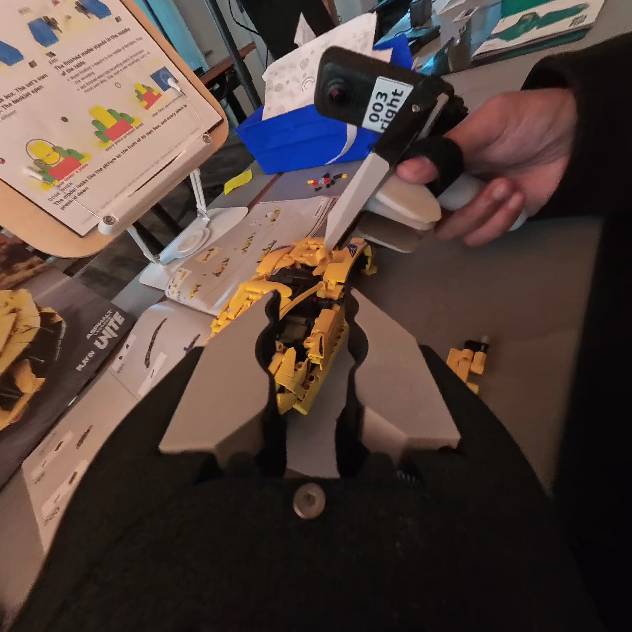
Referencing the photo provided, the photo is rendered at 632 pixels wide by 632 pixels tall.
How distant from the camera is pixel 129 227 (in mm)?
395

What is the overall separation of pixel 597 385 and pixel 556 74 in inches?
7.79

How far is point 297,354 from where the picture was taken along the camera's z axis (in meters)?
0.231

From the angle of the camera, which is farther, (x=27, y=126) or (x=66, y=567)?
(x=27, y=126)

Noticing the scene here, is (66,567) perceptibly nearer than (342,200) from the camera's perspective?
Yes

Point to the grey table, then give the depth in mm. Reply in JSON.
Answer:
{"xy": [479, 307], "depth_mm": 222}

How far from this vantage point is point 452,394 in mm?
76

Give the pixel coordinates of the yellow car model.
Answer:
(297, 314)

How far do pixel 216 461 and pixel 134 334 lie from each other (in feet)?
1.317

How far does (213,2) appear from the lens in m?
0.543

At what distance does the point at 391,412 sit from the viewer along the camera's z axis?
71 millimetres

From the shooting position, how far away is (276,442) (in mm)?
213

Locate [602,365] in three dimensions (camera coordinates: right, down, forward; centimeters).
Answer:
(16.8, 2.9, 15.5)

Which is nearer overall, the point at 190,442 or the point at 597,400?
the point at 190,442

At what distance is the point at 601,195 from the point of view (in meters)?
0.183

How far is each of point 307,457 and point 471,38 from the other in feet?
3.023

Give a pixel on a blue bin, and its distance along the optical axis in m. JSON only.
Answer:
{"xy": [301, 140], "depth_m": 0.484}

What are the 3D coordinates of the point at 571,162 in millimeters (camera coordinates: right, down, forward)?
(165, -99, 171)

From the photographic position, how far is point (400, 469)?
66 mm

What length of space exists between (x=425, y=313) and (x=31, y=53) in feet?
1.769
